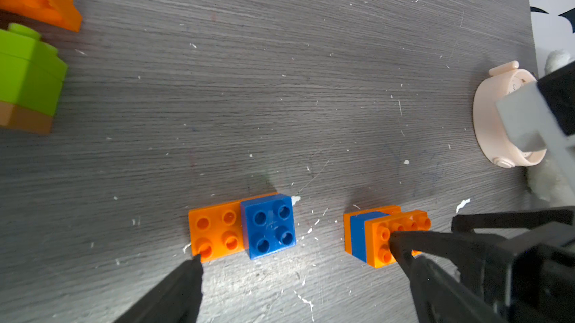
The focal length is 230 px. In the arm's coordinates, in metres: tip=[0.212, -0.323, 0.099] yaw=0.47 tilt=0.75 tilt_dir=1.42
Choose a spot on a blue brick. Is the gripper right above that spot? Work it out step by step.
Blue brick: at (267, 212)
Going straight down, the gripper lands at: (263, 243)
Gap right in the picture ≈ 0.002 m
Gap up in the picture ≈ 0.017 m
Picture right, in the arm's axes = (cos(yaw), sin(yaw)) = (cos(0.47), sin(0.47)) = (0.892, 0.453)
Picture up, in the arm's axes = (-sin(yaw), cos(yaw)) = (-0.453, 0.892)
Move = gap right × picture right + gap up × picture up = 0.002 × (0.892, 0.453) + 0.017 × (-0.453, 0.892) = (-0.006, 0.016) m
New position = tip + move = (0.212, -0.323) + (-0.006, 0.016) = (0.206, -0.307) m
Length of the move = √((-0.006)² + 0.016²) = 0.017 m
Lined up (within 0.02 m)? 0.017 < 0.02, so yes
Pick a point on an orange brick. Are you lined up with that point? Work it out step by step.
Orange brick: at (215, 222)
Going straight down, the gripper lands at: (263, 243)
Gap right in the picture ≈ -0.026 m
Gap up in the picture ≈ 0.011 m
Picture right, in the arm's axes = (cos(yaw), sin(yaw)) = (cos(0.47), sin(0.47)) = (0.892, 0.453)
Picture up, in the arm's axes = (-sin(yaw), cos(yaw)) = (-0.453, 0.892)
Move = gap right × picture right + gap up × picture up = -0.026 × (0.892, 0.453) + 0.011 × (-0.453, 0.892) = (-0.028, -0.002) m
New position = tip + move = (0.212, -0.323) + (-0.028, -0.002) = (0.184, -0.325) m
Length of the move = √((-0.028)² + (-0.002)²) = 0.028 m
Lined up (within 0.02 m)? 0.028 ≥ 0.02, so no
